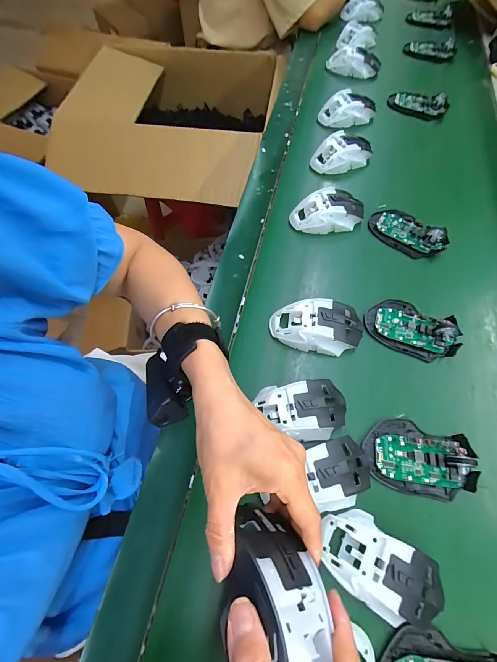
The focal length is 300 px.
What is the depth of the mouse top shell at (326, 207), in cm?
47.9
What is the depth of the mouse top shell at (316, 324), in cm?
38.6
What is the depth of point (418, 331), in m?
0.39
